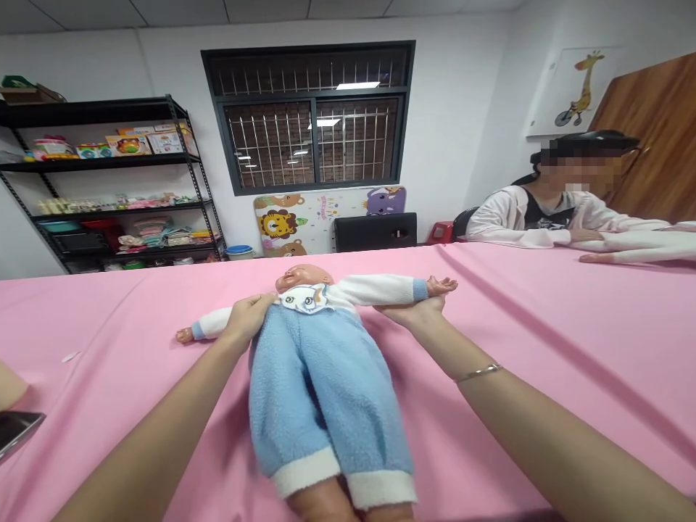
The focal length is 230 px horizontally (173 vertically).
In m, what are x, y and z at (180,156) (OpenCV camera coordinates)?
(-1.212, -1.022, 1.451)

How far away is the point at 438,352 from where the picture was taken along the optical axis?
319 millimetres

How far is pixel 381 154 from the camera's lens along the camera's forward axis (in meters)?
2.71

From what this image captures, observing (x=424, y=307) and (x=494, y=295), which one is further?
(x=494, y=295)

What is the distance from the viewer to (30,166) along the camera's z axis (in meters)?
1.36

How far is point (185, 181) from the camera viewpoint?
6.128 ft

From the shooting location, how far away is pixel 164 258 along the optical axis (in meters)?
2.01

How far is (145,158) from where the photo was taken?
59.34 inches

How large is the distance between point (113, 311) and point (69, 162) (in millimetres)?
2364

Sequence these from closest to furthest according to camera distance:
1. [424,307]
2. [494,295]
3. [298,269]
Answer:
[424,307] < [298,269] < [494,295]

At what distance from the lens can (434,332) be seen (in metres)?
0.33

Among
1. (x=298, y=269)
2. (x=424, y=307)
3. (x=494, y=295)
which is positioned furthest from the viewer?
(x=494, y=295)

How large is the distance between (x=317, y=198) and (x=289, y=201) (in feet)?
0.96

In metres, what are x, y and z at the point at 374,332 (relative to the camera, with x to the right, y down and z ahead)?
(0.043, 0.172, 0.447)

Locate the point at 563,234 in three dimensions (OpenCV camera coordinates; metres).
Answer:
(0.749, -0.129, 1.048)

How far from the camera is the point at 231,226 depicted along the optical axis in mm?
2145

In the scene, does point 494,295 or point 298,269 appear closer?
point 298,269

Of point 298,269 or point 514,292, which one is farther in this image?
point 514,292

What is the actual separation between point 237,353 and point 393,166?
272.6 centimetres

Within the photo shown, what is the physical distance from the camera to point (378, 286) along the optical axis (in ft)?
1.32

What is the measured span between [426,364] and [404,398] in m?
0.07

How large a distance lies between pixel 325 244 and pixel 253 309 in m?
2.17

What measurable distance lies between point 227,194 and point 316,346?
2239 mm
